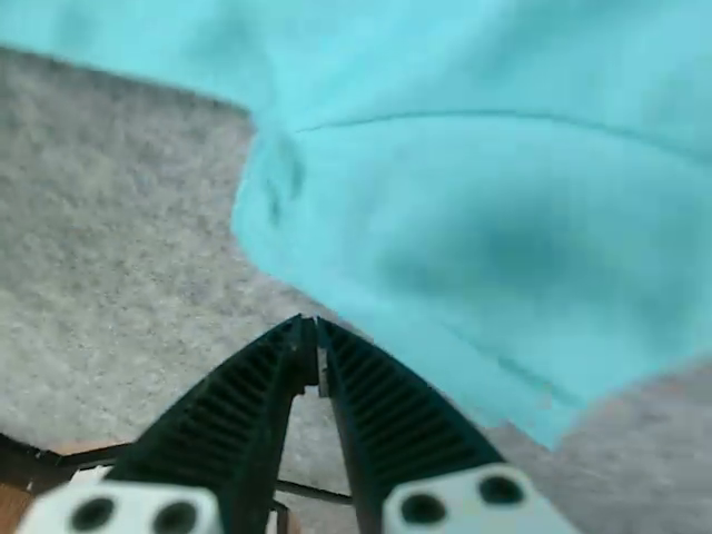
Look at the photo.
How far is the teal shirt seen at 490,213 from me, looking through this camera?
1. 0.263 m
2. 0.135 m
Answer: 2
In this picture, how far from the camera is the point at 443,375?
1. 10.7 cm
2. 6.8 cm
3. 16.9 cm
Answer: 3
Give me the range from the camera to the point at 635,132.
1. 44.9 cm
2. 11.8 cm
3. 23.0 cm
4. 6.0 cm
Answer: 2
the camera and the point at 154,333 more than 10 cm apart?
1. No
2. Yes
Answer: 2
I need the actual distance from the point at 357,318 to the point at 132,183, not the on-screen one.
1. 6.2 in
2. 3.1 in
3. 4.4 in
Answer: 2
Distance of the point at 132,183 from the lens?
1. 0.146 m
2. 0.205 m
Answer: 1
